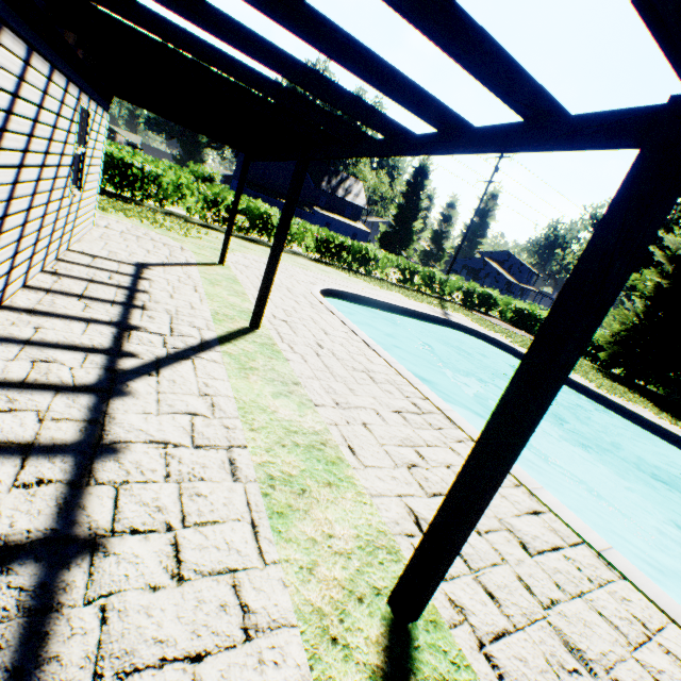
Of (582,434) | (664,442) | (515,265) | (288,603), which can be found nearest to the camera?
(288,603)

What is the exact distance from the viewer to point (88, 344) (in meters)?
3.79

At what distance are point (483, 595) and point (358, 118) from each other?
13.3 ft

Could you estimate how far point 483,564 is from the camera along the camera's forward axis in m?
2.84

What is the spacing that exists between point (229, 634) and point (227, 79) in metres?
4.99

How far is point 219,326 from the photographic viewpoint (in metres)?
5.62

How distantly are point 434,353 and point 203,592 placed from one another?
1593cm

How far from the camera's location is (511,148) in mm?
2051

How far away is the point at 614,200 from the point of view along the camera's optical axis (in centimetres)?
149

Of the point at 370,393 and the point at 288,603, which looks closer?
the point at 288,603

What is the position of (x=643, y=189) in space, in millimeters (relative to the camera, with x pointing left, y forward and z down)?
(-1252, 1408, -623)

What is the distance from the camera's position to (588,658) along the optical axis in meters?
2.39

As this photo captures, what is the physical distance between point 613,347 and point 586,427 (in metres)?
9.95

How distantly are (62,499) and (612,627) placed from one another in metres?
4.15

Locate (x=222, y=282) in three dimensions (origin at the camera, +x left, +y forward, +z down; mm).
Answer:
(2838, 8219, -1400)

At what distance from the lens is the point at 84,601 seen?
5.57 feet

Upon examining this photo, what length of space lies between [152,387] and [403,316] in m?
12.7

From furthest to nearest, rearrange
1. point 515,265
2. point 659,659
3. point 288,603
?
point 515,265 > point 659,659 > point 288,603

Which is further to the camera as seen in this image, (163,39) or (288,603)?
(163,39)

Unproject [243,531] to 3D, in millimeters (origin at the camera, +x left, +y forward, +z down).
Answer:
(672, 2352, 1319)

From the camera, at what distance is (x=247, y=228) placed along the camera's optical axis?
18.0 metres

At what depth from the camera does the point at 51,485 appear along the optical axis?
2.18m

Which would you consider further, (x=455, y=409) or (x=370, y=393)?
(x=455, y=409)
